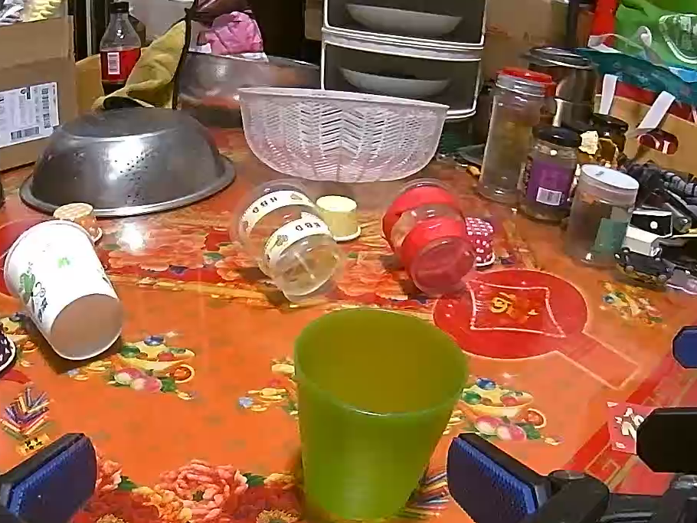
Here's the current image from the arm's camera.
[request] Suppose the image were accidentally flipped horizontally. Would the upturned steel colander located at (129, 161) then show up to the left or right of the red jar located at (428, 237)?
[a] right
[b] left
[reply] a
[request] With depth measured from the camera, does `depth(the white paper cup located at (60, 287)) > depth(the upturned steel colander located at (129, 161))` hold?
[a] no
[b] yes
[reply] a
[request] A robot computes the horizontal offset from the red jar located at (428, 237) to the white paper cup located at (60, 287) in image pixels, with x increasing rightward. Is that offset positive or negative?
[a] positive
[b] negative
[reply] b
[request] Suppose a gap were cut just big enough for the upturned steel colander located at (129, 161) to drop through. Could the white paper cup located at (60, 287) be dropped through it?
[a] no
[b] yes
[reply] b
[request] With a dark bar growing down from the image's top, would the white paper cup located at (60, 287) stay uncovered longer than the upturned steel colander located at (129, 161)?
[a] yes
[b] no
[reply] a
